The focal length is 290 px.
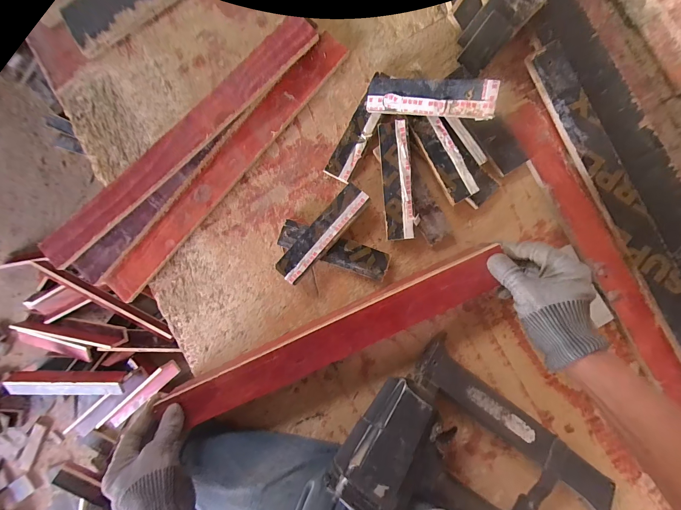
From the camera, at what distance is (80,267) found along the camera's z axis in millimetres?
449

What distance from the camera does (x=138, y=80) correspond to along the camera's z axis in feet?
1.509

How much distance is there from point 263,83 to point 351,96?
0.419 ft

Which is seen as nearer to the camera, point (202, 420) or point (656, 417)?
point (656, 417)

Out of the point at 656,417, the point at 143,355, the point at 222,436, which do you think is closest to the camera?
the point at 656,417

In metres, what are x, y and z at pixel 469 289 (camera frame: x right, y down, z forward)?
(0.165, 0.044, 0.378)

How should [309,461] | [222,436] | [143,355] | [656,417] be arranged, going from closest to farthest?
[656,417] → [309,461] → [222,436] → [143,355]

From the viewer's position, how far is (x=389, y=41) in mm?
435

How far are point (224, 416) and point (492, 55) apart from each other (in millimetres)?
645

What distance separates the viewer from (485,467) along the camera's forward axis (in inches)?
17.07

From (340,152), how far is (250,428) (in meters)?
0.436

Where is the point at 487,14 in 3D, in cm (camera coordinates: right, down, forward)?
(19.2, -31.5, 38.4)

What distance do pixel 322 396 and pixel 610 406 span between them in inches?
13.18

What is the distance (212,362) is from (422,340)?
0.324 metres

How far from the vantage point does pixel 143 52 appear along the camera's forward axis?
45.6 cm

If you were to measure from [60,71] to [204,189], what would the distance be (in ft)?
1.008

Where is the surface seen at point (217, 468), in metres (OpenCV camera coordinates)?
(-0.166, 0.286, 0.395)

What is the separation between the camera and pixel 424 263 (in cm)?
43.8

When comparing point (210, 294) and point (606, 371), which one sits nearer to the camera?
point (606, 371)

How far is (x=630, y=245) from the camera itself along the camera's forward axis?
0.401 m

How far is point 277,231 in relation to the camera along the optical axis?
45.1 centimetres

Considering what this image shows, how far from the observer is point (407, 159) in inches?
15.96

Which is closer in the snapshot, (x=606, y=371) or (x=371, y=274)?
(x=606, y=371)
